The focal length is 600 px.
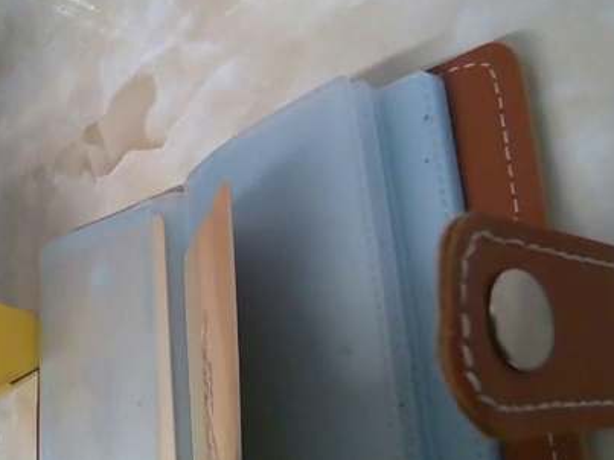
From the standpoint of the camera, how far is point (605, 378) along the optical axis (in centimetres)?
7.6

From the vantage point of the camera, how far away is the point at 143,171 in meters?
0.174

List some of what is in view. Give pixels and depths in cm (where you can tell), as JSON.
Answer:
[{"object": "orange card", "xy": [211, 332]}, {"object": "table", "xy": [131, 41], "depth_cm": 18.8}, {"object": "open card holder", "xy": [491, 133], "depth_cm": 10.4}]

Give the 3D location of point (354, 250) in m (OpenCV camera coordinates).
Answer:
(0.008, 0.004, 0.105)

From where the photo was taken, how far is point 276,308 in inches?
4.58

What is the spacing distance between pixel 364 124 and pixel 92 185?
11.4cm

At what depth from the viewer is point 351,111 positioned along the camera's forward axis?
10.9 centimetres

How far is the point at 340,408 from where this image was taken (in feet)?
0.335

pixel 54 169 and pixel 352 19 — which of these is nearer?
pixel 352 19

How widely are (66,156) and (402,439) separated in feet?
0.524

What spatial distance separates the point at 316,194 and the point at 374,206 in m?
0.012

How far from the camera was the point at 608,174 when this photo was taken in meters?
0.097

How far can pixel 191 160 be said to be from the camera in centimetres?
16.0

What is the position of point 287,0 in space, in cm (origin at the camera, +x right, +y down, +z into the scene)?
(-0.5, -5.4, 14.7)

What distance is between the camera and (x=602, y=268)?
83 mm

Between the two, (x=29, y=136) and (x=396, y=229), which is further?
(x=29, y=136)

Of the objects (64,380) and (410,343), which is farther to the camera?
(64,380)
